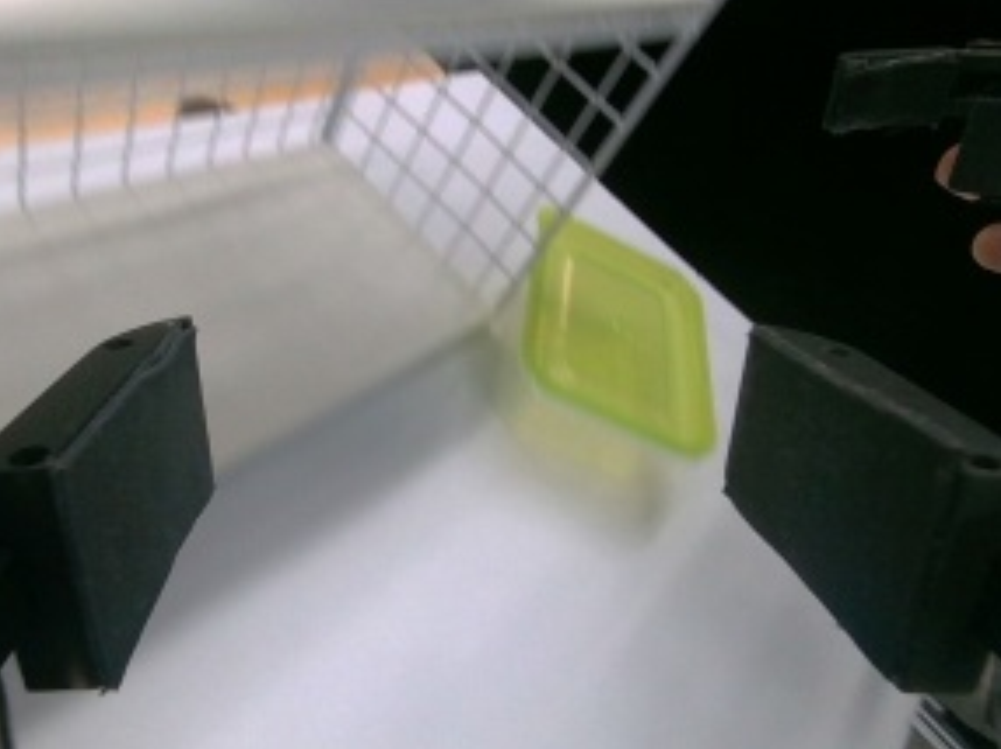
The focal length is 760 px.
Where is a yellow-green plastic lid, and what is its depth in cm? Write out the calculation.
Location: (614, 330)
Edges: (528, 287), (712, 379)
Span in the image = sqrt((712 - 528)^2 + (379 - 287)^2) = 206 px
True span ≈ 11.1 cm
Depth = focal length * true span / span in the image = 760 * 11.1 / 206 = 41.0 cm
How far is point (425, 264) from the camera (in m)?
0.425
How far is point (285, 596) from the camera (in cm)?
29.2
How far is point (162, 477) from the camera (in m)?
0.094
